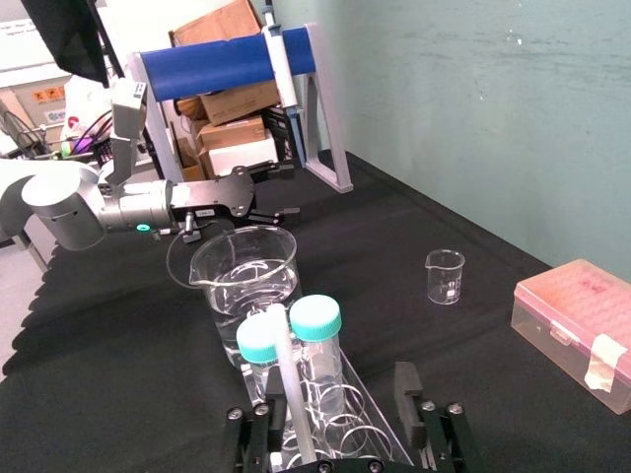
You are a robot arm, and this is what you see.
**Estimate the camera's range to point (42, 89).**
It's about 154.6 centimetres away.

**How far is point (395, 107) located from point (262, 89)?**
Roughly 89.0 centimetres.

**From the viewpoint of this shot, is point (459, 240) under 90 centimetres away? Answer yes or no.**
yes

